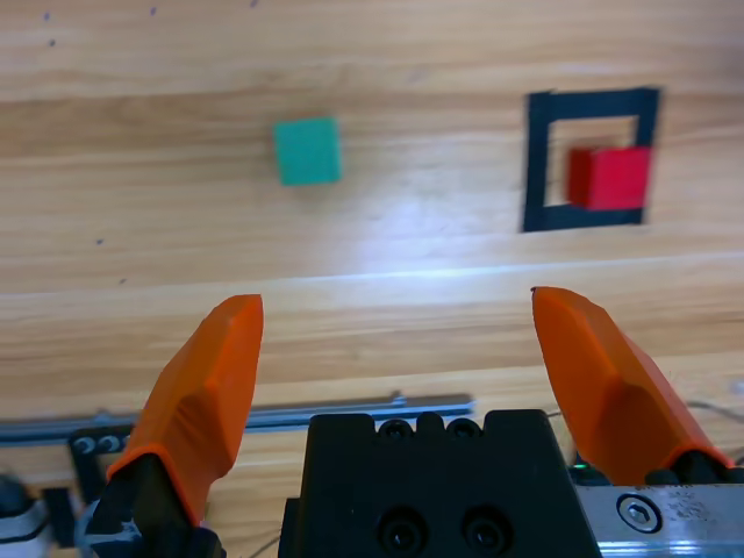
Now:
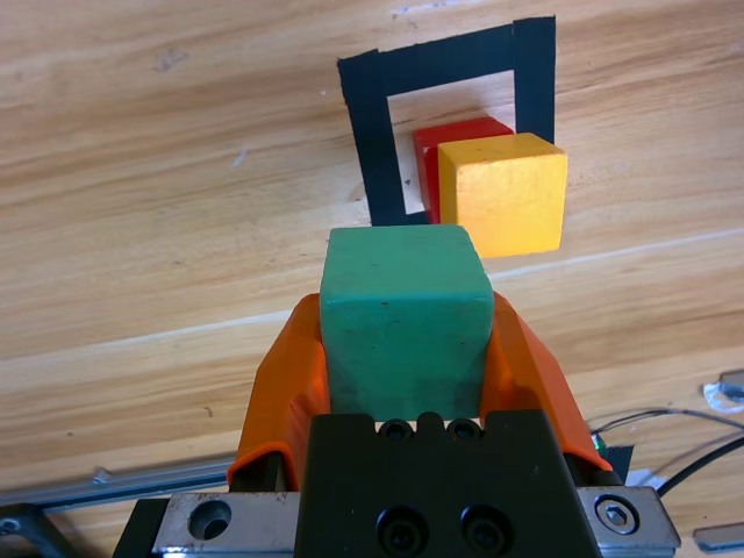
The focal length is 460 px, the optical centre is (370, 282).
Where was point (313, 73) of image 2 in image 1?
[506, 99]
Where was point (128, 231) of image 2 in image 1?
[347, 188]
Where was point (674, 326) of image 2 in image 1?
[725, 327]
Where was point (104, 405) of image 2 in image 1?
[267, 338]
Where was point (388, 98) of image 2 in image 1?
[551, 122]
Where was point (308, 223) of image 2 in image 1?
[477, 202]
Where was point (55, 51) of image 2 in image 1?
[347, 58]
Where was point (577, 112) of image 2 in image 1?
[670, 151]
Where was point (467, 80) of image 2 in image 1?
[603, 119]
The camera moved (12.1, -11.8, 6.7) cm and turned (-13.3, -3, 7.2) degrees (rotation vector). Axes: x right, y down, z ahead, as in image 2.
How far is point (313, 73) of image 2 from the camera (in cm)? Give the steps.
Same point in image 1: (506, 99)
Lens distortion: small
Without the rotation = (506, 99) rotated by (13.3, 3, -7.2) degrees = (518, -66)
Disparity in x = 518 − 313 = 205 px
Pixels from centre = 518 − 370 = 148 px
Depth = (focal length × move right − pixels from centre × move ahead) ÷ disparity = (460 × 12.1 − 148 × 6.7) ÷ 205 = (5566 − 991.6) ÷ 205 = 4574.4 ÷ 205 = 22.3 cm
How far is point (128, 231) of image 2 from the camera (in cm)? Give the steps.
Same point in image 1: (347, 188)
Lens distortion: small
Without the rotation = (347, 188) rotated by (13.3, 3, -7.2) degrees = (351, 72)
Disparity in x = 351 − 128 = 223 px
Pixels from centre = 351 − 370 = -19 px
Depth = (focal length × move right − pixels from centre × move ahead) ÷ disparity = (460 × 12.1 − (-19) × 6.7) ÷ 223 = (5566 − (-127.3)) ÷ 223 = 5693.3 ÷ 223 = 25.5 cm
